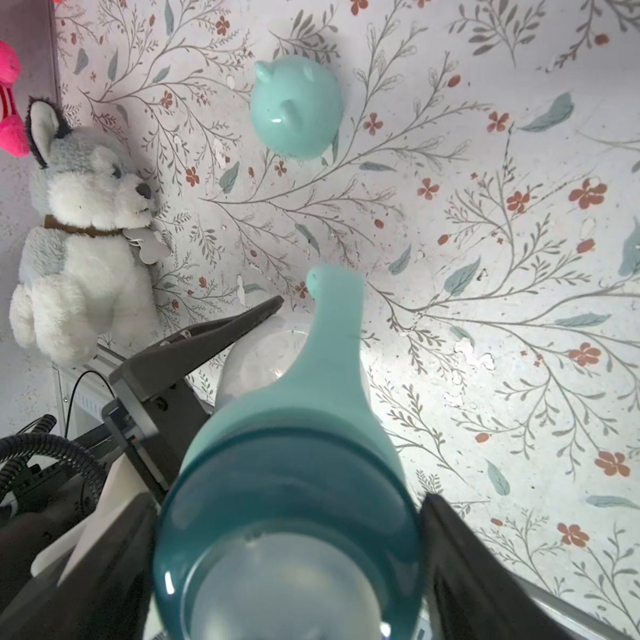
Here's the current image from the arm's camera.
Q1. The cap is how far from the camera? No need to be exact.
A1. Approximately 0.25m.

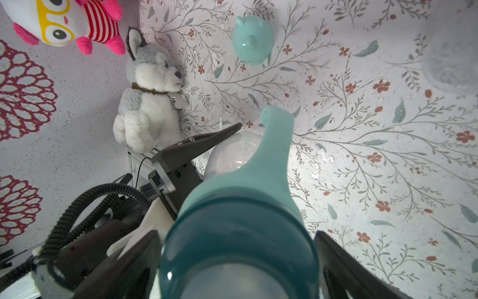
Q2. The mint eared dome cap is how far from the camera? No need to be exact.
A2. Approximately 0.26m.

